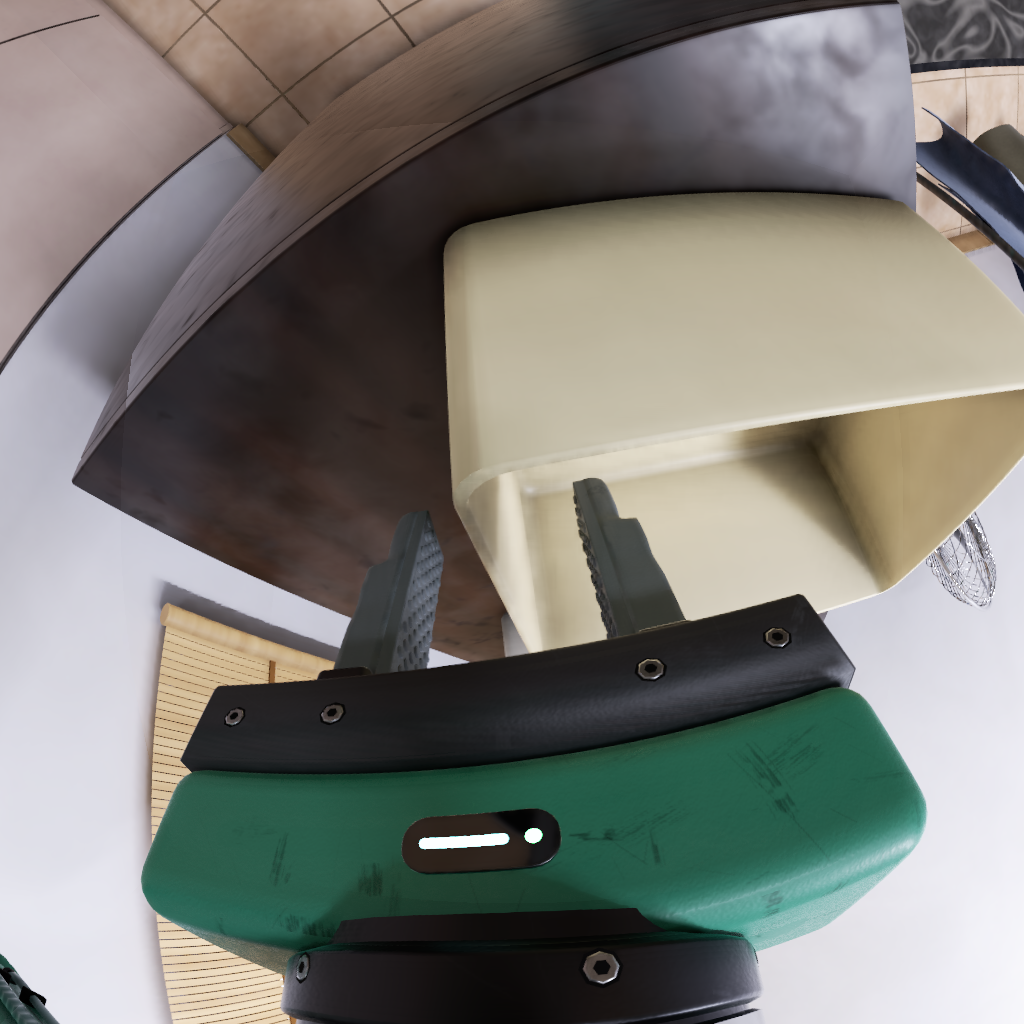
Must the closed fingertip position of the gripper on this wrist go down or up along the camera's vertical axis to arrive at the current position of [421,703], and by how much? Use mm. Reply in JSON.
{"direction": "down", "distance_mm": 26}

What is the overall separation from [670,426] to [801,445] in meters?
0.238

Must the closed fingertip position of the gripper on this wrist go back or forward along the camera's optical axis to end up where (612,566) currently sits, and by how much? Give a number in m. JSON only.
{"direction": "back", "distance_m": 0.050}

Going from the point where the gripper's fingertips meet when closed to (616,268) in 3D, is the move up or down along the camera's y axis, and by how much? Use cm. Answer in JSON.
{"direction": "up", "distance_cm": 6.8}

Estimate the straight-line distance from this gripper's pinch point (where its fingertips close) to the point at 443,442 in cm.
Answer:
9.8

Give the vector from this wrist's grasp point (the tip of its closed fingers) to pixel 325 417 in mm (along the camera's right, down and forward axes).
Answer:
(-86, -48, 58)

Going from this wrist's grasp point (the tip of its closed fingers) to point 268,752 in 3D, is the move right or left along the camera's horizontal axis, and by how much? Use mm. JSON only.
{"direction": "left", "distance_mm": 37}

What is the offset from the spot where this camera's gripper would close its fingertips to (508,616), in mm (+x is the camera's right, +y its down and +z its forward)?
(-1, 92, 283)

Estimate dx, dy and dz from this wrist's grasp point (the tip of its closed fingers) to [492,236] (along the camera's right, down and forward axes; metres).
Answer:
(-0.004, -0.089, -0.026)

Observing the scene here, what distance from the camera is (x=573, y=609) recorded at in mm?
248

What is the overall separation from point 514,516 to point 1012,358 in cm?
19.7

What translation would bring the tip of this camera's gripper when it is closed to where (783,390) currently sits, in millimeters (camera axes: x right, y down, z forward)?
(58, -28, -75)

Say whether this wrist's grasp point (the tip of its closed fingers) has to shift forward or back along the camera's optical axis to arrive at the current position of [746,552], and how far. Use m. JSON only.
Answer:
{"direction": "forward", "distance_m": 0.081}

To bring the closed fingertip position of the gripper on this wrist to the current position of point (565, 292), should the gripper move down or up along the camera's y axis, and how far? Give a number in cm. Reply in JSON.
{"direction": "up", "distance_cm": 5.8}

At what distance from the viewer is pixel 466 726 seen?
67mm

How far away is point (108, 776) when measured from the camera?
31.3cm

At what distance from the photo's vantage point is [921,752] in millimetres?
721

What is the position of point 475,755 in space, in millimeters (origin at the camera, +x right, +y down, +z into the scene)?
(-5, 33, 62)

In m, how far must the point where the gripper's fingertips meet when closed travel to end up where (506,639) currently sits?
0.296

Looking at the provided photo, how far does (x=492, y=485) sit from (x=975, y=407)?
0.637ft
